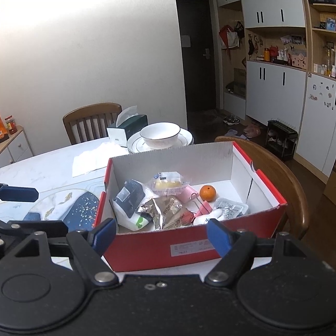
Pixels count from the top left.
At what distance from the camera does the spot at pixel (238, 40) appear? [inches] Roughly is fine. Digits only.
93
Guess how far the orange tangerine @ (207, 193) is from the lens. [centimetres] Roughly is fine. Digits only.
41
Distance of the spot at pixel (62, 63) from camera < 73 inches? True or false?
True
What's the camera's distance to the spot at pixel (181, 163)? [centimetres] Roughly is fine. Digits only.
43
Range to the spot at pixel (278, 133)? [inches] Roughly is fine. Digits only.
76
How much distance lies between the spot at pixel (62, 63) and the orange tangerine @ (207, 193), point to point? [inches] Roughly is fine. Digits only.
51
